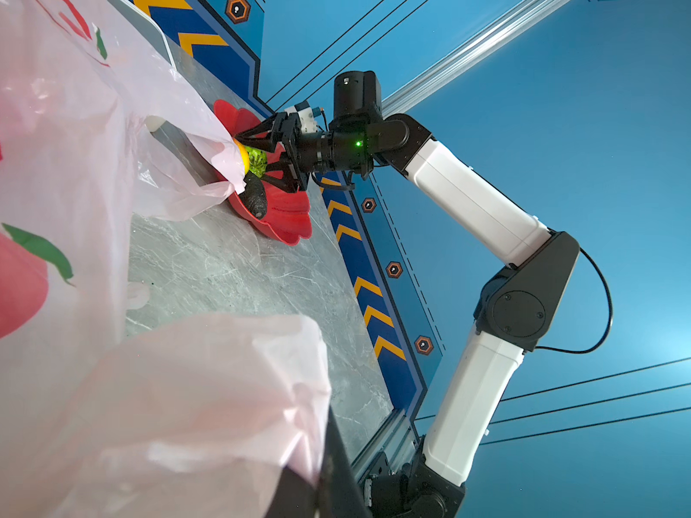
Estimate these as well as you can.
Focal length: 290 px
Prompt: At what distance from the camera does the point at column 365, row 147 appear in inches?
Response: Somewhere near 16.2 inches.

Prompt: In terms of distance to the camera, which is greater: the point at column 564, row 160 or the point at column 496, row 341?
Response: The point at column 564, row 160 lies farther out.

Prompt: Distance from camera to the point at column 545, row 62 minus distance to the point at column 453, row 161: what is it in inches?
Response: Looks like 14.1 inches.

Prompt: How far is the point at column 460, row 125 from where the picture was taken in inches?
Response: 31.5 inches, roughly.

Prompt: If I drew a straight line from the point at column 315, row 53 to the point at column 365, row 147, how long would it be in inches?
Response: 14.9 inches

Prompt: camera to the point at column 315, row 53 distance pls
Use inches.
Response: Depth: 25.3 inches.

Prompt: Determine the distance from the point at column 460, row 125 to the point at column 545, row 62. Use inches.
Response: About 8.2 inches apart.

